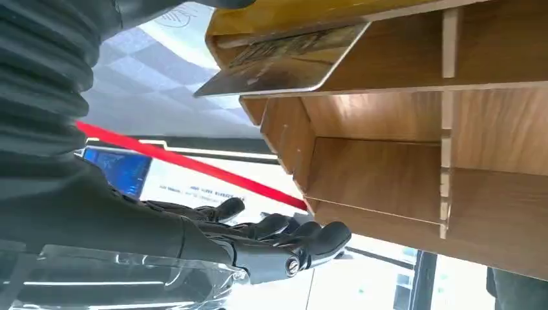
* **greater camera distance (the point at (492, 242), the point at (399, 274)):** the point at (399, 274)
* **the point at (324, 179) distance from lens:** 0.23 metres
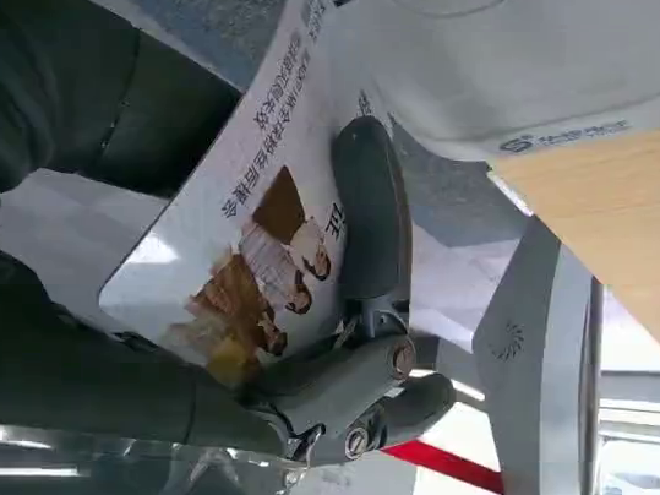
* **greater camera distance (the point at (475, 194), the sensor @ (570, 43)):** the point at (475, 194)
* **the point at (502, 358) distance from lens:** 1.23 metres
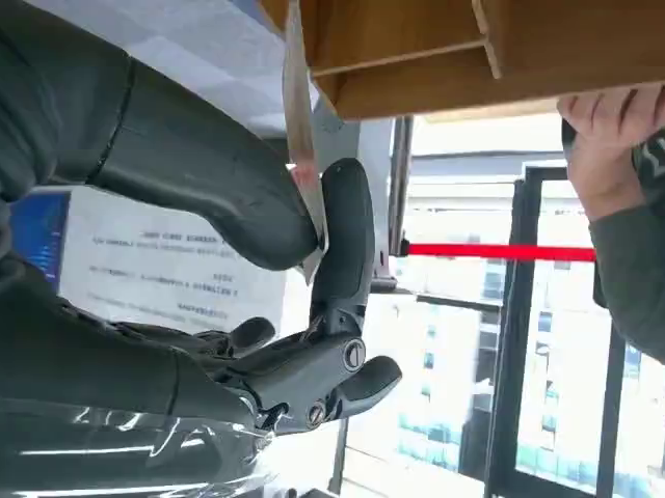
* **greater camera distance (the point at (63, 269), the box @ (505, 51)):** the point at (63, 269)
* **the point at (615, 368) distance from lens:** 2.91 metres
